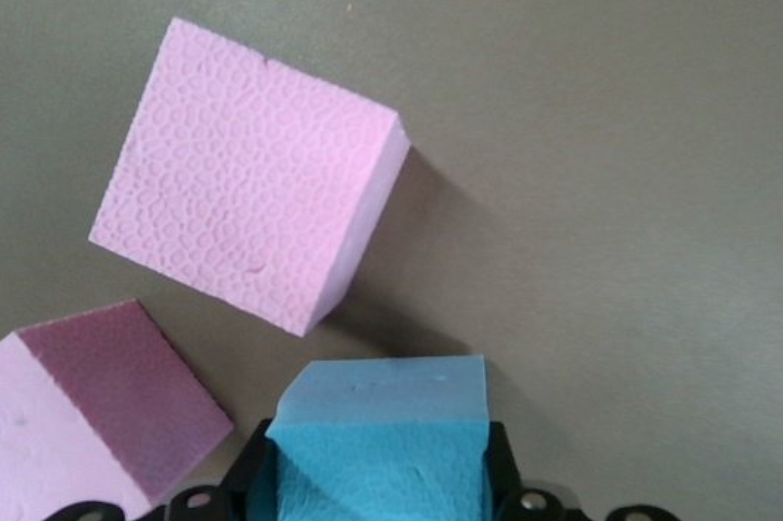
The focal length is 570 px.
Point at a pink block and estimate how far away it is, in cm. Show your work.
Position in the image: (253, 178)
Endpoints: (201, 290), (295, 71)
Apparent size = sqrt((295 - 201)^2 + (290 - 71)^2) = 238 px
Actual size: about 5.9 cm
Depth = focal length * actual size / apparent size = 570 * 5.9 / 238 = 14.1 cm
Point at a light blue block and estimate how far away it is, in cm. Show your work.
Position in the image: (380, 439)
Endpoints: (278, 479), (483, 479)
Apparent size = 483 - 278 = 205 px
Actual size: about 4.9 cm
Depth = focal length * actual size / apparent size = 570 * 4.9 / 205 = 13.6 cm
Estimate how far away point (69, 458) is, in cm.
15.0
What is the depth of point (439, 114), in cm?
19.7
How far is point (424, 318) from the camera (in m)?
0.202
